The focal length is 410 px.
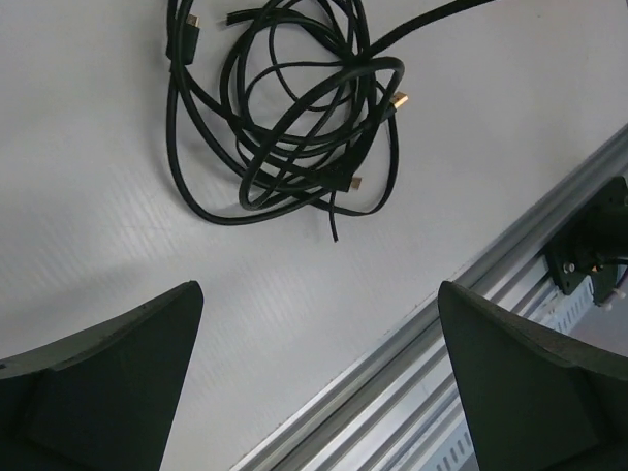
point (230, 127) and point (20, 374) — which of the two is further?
point (230, 127)

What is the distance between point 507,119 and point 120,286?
0.396 meters

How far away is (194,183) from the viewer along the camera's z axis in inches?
10.20

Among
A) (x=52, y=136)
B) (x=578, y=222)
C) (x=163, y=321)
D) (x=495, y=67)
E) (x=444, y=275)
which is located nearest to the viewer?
(x=163, y=321)

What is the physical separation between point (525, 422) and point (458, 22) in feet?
1.293

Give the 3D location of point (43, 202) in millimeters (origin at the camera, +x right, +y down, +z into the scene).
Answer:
(-145, -17, 219)

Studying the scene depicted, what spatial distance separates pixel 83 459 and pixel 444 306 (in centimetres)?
11.3

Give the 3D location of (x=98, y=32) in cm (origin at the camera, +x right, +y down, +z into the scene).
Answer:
(-12.2, -11.5, 23.3)

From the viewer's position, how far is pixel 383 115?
309mm

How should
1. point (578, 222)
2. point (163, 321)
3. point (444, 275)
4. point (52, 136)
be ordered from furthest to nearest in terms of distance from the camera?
1. point (578, 222)
2. point (444, 275)
3. point (52, 136)
4. point (163, 321)

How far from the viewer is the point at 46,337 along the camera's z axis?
8.64 inches

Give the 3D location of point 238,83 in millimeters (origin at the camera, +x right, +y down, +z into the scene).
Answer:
(-49, -99, 266)

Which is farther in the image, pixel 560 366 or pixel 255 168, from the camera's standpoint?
pixel 255 168

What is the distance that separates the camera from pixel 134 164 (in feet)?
0.792

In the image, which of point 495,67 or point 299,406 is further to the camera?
point 495,67

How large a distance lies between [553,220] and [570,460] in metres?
0.455

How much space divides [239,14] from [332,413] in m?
0.294

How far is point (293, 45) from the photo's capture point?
0.969ft

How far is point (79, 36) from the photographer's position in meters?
0.228

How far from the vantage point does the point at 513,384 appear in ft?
0.293

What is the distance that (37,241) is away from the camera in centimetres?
21.7

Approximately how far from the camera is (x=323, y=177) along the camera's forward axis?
0.914 feet

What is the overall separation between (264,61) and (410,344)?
260 millimetres
